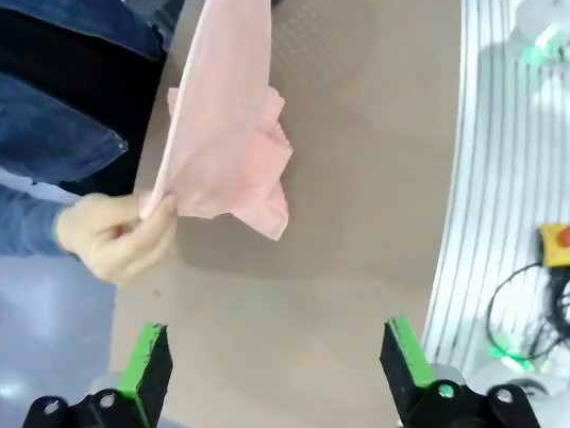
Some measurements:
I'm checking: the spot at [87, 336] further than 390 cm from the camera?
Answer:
No
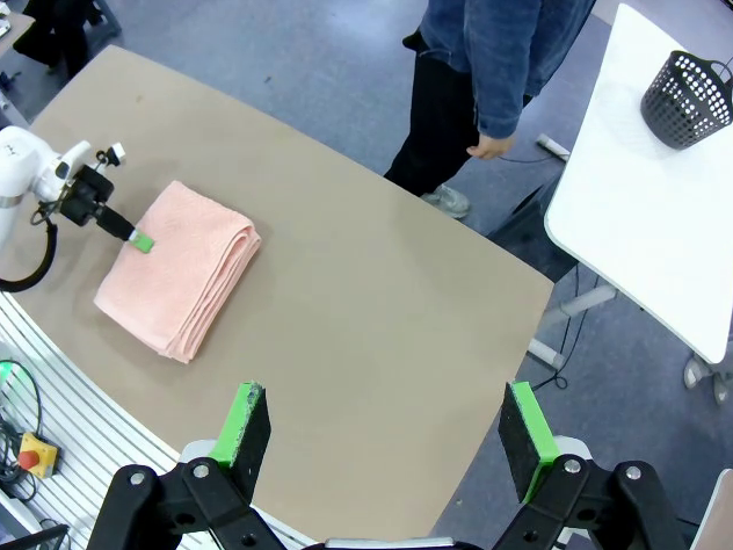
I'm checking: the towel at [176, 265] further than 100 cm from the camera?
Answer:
No
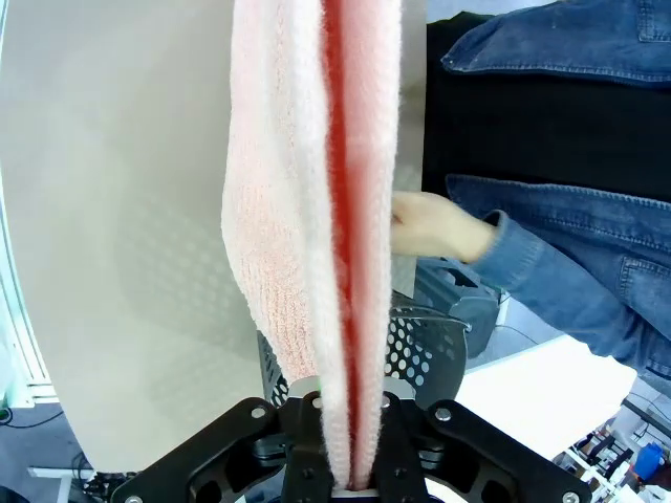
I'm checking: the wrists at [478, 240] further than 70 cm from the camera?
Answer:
No
